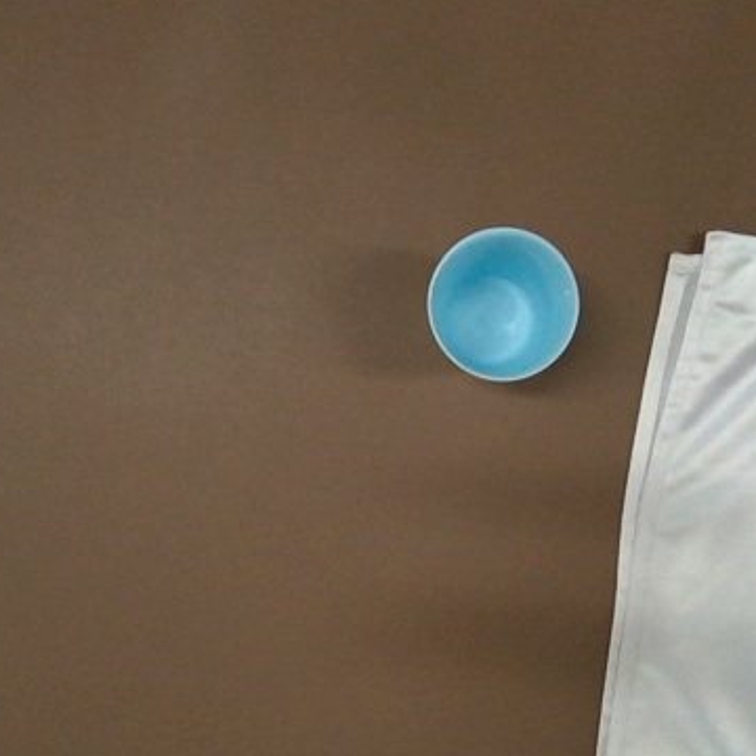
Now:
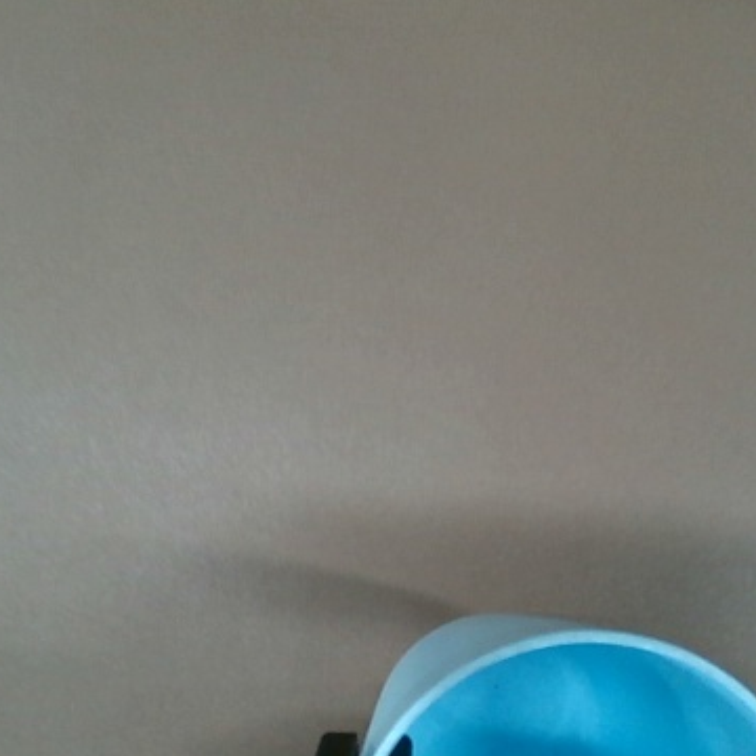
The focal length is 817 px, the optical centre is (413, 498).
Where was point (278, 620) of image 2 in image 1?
[383, 259]
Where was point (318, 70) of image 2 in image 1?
out of view
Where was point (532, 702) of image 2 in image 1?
[498, 283]
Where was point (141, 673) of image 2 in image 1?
[321, 285]
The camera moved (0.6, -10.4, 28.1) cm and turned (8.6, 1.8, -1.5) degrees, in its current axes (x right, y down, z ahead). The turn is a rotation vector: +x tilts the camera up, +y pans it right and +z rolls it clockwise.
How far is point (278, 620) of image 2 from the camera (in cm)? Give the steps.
Match in image 1: (383, 259)
Lens distortion: small
With the camera's turn undone = (383, 259) rotated by (-8.6, -1.8, 1.5) degrees = (363, 386)
Parallax in y = 386 - 620 = -234 px
Pixels from centre = 386 - 498 = -112 px
Depth = (focal length × move down - pixels from centre × move ahead) / parallax = (817 × (-10.4) - (-112) × 28.1) / (-234) = (-8496.8 - (-3147.2)) / (-234) = -5349.6 / (-234) = 22.9 cm
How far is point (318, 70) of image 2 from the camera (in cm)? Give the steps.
Match in image 1: out of view, so can't triangulate
Depth ≈ 23.4 cm
